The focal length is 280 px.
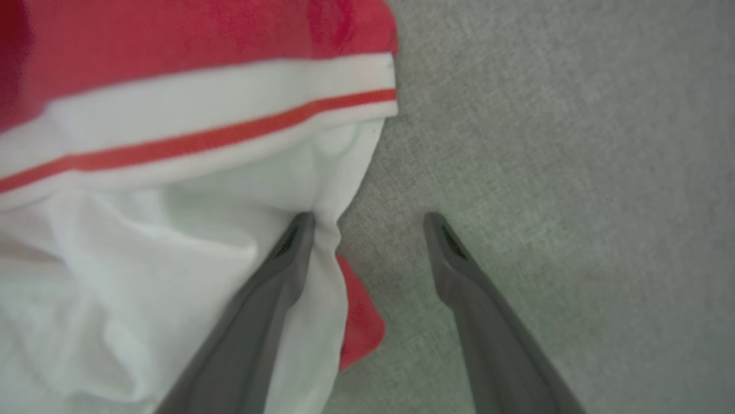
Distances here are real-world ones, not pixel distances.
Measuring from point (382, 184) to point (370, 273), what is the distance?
0.108 ft

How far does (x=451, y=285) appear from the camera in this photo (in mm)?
82

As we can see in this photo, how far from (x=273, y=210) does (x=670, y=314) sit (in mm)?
192

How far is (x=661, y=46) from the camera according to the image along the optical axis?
0.313 ft

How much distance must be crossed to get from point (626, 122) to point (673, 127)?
0.025 meters

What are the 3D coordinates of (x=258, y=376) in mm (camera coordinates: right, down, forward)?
(-24, 38, 61)

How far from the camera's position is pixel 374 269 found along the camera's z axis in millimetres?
101

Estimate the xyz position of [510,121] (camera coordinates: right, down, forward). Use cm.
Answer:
(4.8, -2.8, 9.3)

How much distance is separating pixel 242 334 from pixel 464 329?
56 mm

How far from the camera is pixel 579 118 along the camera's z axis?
9.7cm

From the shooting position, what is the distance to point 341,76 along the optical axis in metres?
0.080

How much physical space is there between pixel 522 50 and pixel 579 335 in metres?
0.123

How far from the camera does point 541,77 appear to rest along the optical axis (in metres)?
0.091

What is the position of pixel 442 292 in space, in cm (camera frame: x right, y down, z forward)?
(2.3, 2.7, 8.7)

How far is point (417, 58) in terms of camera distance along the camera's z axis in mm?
85

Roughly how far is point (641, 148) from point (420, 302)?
10.4 centimetres

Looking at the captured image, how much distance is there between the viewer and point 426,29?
0.273 ft

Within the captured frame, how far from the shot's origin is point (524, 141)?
96 millimetres

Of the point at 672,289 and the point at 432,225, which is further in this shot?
the point at 672,289

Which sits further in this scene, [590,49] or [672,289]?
[672,289]

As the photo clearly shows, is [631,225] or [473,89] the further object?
[631,225]
